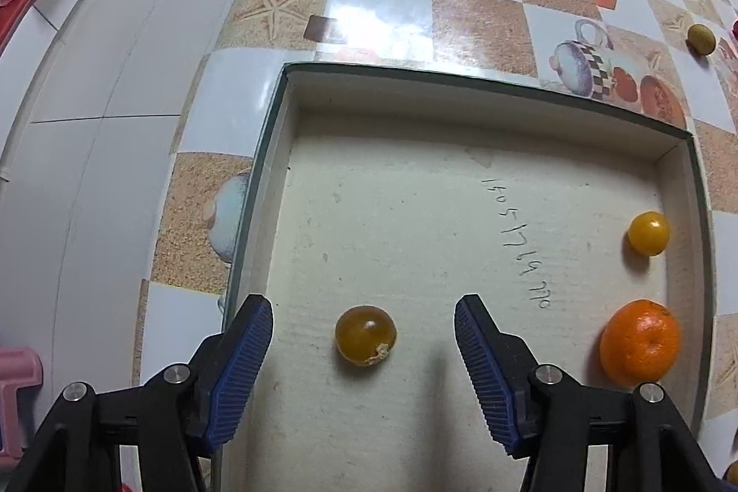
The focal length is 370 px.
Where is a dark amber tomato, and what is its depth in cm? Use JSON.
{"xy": [365, 335], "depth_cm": 12.8}
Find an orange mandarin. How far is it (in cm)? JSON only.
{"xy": [640, 341], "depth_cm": 11.1}
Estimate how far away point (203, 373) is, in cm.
7.7
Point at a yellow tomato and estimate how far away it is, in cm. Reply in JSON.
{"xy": [647, 233], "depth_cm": 13.7}
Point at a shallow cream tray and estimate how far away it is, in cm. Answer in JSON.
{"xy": [419, 216], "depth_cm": 16.0}
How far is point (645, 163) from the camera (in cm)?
16.4
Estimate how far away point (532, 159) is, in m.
0.17
